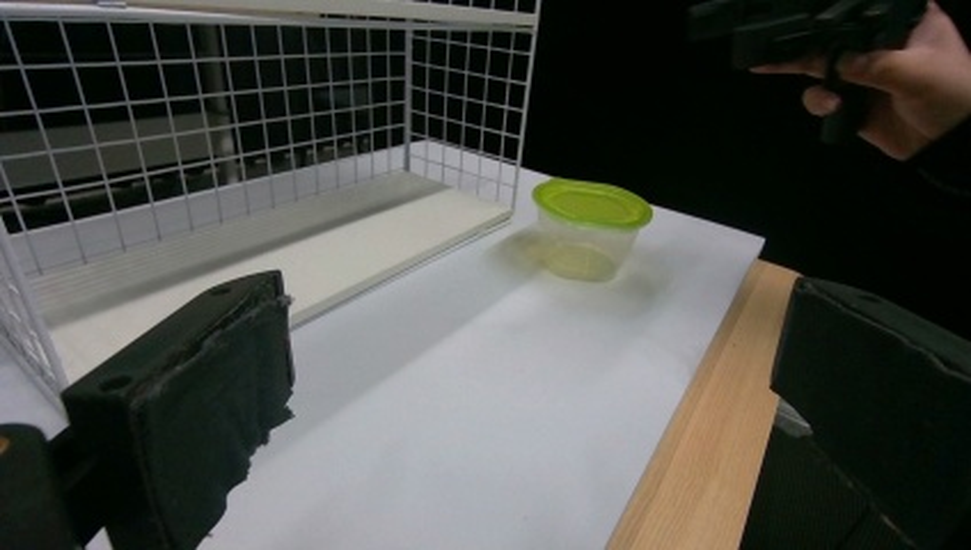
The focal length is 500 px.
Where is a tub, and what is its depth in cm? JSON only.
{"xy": [591, 225], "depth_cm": 39.2}
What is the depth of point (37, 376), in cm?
26.6
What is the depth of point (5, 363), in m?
0.275
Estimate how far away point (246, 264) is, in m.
0.374
